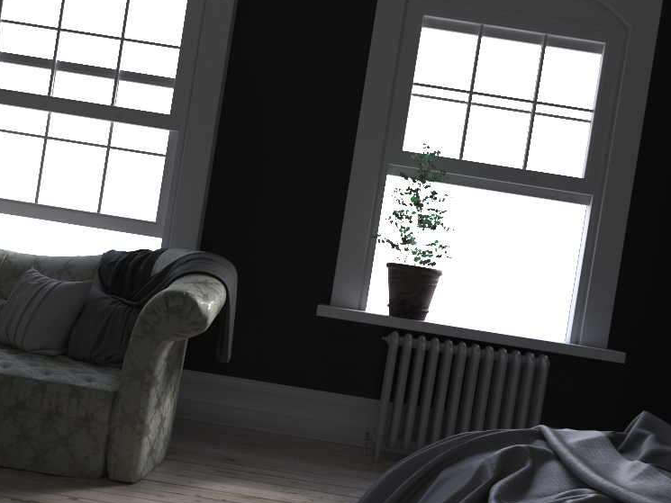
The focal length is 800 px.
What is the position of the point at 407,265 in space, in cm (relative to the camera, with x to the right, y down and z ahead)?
(46, 9, 505)

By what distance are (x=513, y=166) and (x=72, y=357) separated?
301 cm

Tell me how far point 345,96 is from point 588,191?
5.69ft

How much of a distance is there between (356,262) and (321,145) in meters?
0.84

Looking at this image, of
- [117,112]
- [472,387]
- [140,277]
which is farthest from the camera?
[117,112]

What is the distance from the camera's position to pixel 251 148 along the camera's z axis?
17.8 feet

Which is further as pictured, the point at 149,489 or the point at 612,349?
the point at 612,349

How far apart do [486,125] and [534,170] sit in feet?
1.42

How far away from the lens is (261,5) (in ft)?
17.9

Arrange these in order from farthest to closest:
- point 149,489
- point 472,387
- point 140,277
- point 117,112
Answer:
point 117,112
point 472,387
point 140,277
point 149,489

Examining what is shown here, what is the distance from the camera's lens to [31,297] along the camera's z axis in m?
4.39

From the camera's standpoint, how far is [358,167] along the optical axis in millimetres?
5278

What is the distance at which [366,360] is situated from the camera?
538cm

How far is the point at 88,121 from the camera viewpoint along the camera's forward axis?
5434mm

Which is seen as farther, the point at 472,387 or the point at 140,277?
the point at 472,387

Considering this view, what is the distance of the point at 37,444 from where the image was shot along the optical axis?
3723mm

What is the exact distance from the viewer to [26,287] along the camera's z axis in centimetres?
450

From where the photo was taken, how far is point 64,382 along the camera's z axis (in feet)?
12.3

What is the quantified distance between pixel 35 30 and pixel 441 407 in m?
3.65

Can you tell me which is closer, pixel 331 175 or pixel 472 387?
pixel 472 387

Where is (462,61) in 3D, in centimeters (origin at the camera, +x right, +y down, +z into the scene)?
(84, -126, 534)

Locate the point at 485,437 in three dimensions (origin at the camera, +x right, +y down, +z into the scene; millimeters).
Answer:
(509, 630, 2671)

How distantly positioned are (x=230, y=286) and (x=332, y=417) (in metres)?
1.63
